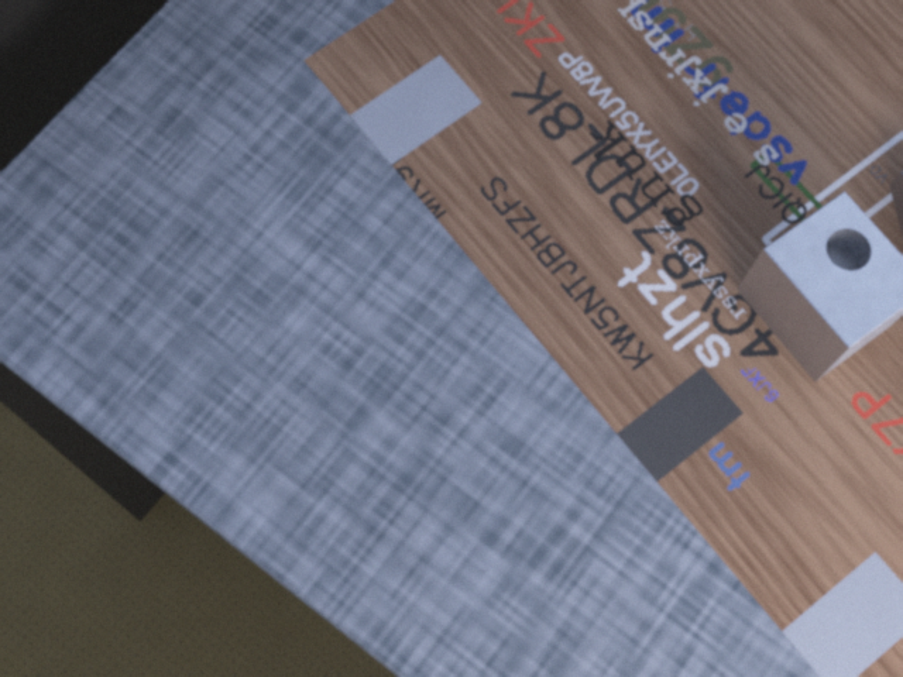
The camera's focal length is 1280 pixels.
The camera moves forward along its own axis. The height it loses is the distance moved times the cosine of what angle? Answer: 19°
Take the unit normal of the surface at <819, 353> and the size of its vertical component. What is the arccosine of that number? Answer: 90°
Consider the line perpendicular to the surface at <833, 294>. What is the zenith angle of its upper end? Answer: 0°
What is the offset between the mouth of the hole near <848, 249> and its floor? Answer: 0.8 in
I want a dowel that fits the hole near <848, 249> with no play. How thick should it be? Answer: 0.8 in
